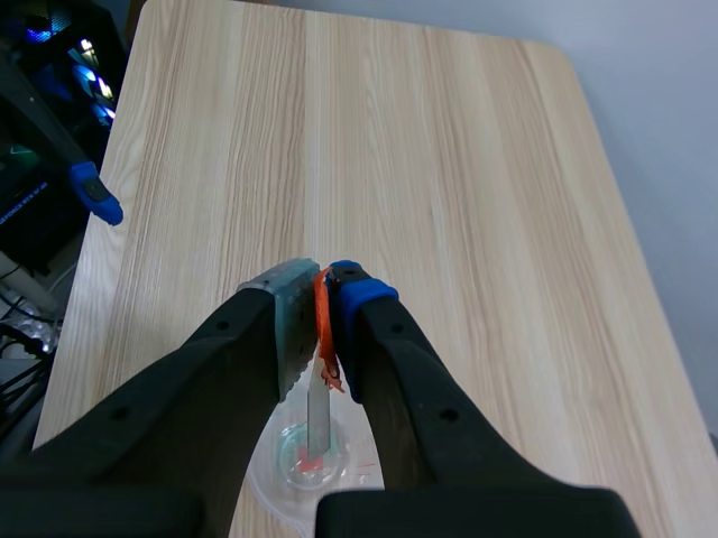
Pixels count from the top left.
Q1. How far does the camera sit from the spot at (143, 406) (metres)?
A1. 0.064 m

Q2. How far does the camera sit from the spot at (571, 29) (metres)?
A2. 0.651 m

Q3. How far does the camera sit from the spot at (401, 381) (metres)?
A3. 0.073 m

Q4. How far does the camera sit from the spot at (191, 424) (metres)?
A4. 0.070 m

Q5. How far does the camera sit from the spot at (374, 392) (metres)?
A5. 0.093 m

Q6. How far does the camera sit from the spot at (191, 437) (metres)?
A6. 0.071 m

